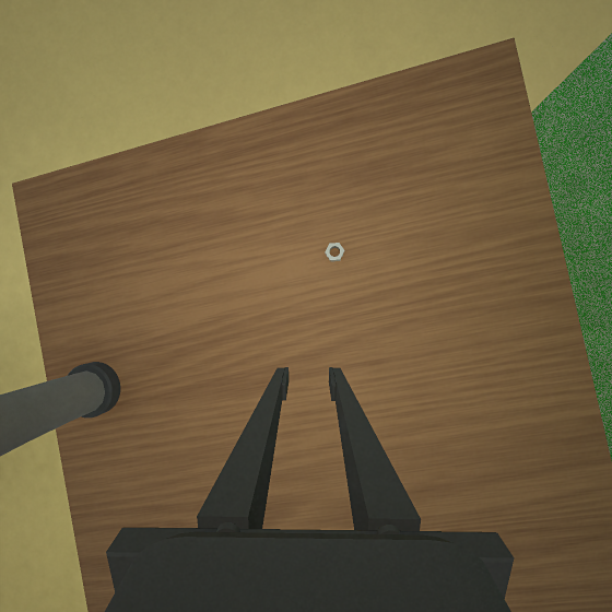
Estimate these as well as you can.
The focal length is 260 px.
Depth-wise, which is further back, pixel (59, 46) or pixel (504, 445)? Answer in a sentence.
I think pixel (59, 46).
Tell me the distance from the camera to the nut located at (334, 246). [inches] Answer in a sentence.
Its depth is about 15.5 inches.
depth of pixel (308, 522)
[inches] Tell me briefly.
Approximately 16.0 inches.
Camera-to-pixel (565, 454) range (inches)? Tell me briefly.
Approximately 14.5 inches.
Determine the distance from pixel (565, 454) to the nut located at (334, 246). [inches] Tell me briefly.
Roughly 17.5 inches.
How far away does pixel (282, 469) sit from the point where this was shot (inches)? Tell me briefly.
16.2 inches from the camera.
